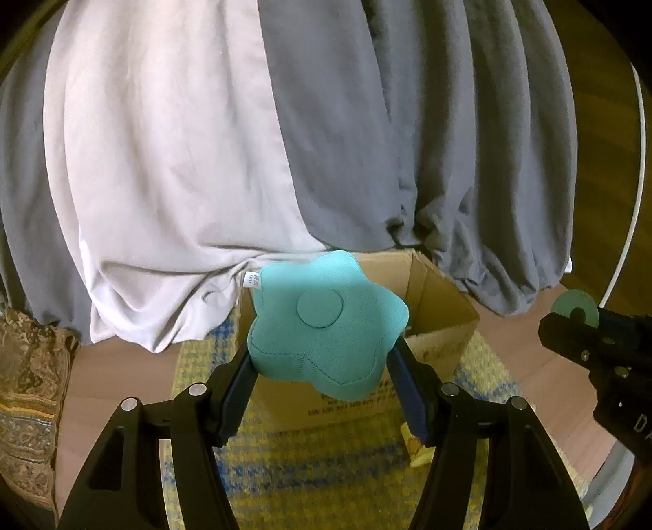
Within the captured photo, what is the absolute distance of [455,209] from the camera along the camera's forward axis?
1.300ft

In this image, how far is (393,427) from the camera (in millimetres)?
267

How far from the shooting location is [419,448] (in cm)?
21.1

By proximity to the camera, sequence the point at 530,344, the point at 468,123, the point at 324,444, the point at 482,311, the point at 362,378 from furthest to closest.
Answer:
1. the point at 482,311
2. the point at 530,344
3. the point at 468,123
4. the point at 324,444
5. the point at 362,378

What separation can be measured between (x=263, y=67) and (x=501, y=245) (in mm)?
583

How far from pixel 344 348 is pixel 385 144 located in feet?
1.153

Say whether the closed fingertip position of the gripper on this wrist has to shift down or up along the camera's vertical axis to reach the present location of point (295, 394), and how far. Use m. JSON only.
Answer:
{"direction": "down", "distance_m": 0.073}

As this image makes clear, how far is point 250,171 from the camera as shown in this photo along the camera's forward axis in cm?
36.3

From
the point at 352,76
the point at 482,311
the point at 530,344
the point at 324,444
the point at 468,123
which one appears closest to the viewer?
the point at 324,444

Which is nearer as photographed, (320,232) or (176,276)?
(176,276)

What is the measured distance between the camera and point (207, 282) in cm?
44.0

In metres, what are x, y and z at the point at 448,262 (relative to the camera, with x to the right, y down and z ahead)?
(0.283, -0.031, 0.514)

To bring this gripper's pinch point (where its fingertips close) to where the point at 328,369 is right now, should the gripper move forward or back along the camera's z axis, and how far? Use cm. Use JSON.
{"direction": "back", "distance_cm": 3.5}

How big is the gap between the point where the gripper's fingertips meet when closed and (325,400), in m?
0.133

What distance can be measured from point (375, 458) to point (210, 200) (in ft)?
1.394

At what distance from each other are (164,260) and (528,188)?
654 mm

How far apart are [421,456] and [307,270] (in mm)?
237

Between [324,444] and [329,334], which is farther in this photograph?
[324,444]

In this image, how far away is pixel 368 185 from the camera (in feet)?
1.295

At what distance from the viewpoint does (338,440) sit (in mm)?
257

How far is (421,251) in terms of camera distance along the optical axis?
22.72 inches

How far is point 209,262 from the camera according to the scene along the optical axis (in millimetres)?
421

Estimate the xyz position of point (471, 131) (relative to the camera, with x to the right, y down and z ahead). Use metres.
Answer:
(0.254, -0.247, 0.319)

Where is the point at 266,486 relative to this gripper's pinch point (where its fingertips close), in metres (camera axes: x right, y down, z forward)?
(-0.064, 0.204, 0.075)

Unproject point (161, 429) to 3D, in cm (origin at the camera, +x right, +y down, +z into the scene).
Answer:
(-5.3, 5.0, 5.8)

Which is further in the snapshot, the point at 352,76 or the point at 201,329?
the point at 201,329

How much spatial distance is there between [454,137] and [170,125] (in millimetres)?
442
